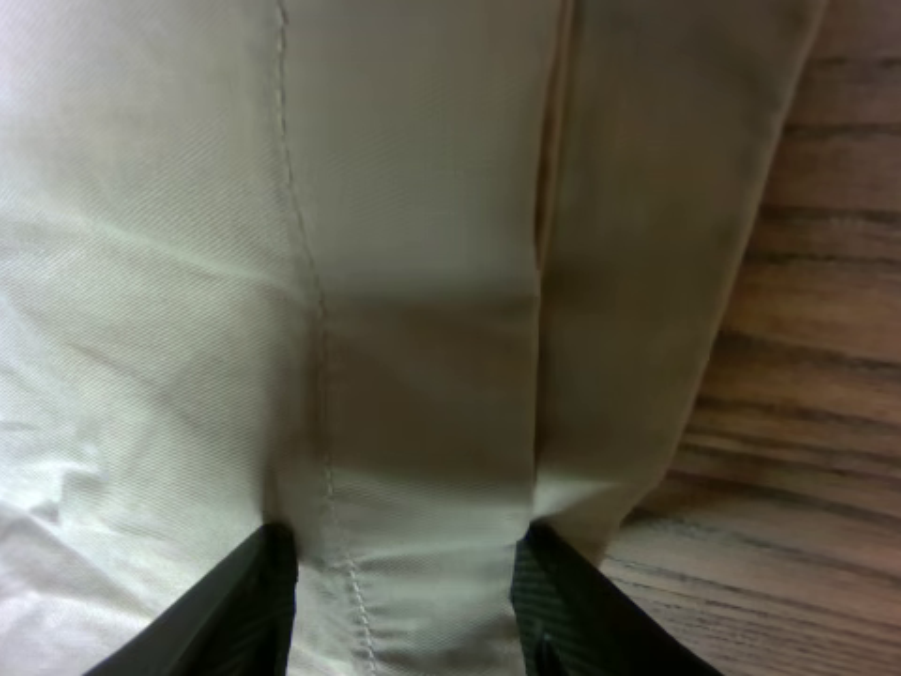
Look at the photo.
the beige cloth seen at (177, 282) above/below tool axis (wrist cam) = Up: 4.2 centimeters
the beige cloth seen at (177, 282) sideways distance from gripper = Left: 3.1 centimeters
depth at the beige cloth seen at (177, 282) = 8.5 centimeters
